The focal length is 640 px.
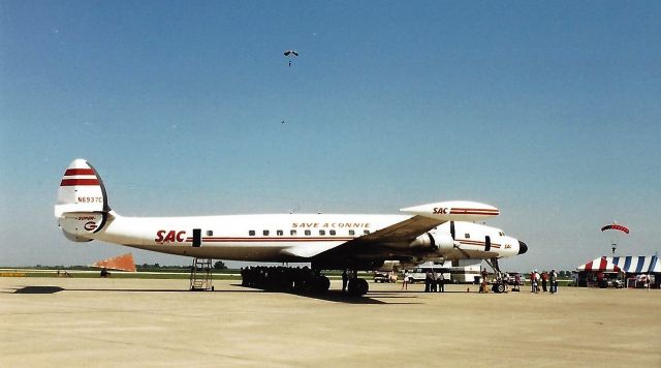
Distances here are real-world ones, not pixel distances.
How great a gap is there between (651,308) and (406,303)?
35.7ft

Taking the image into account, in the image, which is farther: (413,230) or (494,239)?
(494,239)

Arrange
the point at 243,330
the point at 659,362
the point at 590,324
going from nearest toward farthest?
the point at 659,362
the point at 243,330
the point at 590,324

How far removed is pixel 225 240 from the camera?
3381 centimetres

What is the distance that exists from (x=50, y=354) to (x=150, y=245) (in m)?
22.1

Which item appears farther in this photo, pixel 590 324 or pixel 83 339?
pixel 590 324

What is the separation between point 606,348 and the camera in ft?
44.8

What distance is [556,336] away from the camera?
52.3ft

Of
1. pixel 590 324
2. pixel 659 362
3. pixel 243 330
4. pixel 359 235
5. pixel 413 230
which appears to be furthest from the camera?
pixel 359 235

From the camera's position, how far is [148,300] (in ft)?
88.0

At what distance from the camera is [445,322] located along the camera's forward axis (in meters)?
19.5

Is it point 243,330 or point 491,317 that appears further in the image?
point 491,317

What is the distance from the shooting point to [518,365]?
11.1 metres

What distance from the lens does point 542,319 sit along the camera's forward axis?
2105cm

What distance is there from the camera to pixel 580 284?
6444cm

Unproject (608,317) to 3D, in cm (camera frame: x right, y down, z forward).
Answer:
(981, 471, 2241)

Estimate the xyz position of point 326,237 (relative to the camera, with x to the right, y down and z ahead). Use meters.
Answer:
(-0.20, 2.95, 35.28)

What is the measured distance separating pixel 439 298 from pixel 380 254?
14.5ft

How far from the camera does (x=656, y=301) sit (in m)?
34.8

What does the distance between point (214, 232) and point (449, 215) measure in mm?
13713

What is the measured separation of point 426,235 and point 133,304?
14503mm

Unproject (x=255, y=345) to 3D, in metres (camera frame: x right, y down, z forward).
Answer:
(-1.54, 3.32, 13.06)

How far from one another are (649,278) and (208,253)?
143 feet
